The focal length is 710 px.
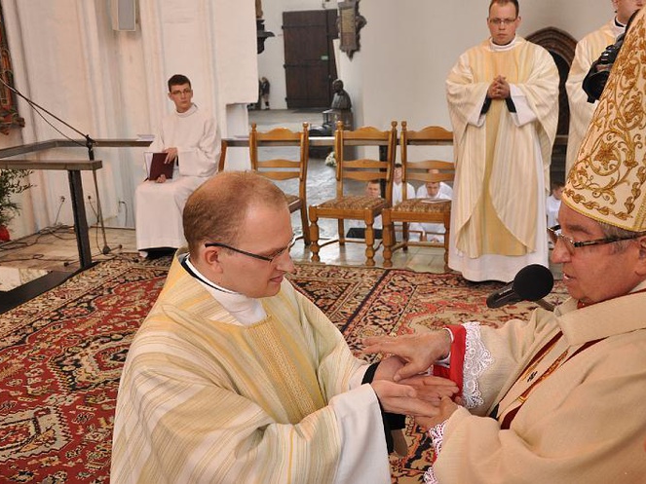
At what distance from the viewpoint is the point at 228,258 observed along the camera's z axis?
78.7 inches

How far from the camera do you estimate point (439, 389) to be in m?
2.16

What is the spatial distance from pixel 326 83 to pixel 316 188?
9247 mm

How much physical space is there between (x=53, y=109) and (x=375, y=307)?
5673 millimetres

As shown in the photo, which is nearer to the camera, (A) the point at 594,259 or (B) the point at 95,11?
(A) the point at 594,259

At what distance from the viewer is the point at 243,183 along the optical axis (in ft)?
6.45

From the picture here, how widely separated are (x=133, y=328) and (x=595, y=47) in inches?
167

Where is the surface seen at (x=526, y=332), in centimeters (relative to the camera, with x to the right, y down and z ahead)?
(66, 29, 230)

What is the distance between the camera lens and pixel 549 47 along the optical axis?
925cm

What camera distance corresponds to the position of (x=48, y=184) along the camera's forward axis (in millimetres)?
9074

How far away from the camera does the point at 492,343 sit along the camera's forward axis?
2.31 meters

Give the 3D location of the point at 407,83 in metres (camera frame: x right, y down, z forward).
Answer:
(1.27, -2.39, 10.74)

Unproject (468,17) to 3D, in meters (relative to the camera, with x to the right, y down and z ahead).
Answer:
(2.01, -3.12, 9.91)

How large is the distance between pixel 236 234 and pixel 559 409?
0.94m

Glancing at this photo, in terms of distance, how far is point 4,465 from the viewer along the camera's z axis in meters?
3.50

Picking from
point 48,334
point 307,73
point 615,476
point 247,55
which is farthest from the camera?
point 307,73

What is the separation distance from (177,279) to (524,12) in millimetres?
8601

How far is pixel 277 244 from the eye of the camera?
6.55 feet

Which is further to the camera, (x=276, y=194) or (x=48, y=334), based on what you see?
(x=48, y=334)

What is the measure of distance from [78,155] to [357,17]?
6.14 meters

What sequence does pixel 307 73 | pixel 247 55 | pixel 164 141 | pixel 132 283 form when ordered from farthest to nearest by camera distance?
pixel 307 73 > pixel 247 55 > pixel 164 141 > pixel 132 283

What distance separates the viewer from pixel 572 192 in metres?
1.83
